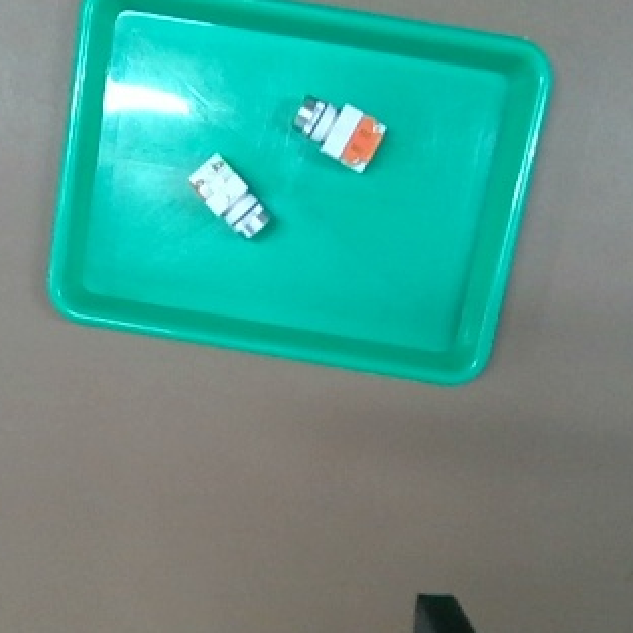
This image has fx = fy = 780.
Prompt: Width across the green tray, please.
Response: about 33.6 centimetres

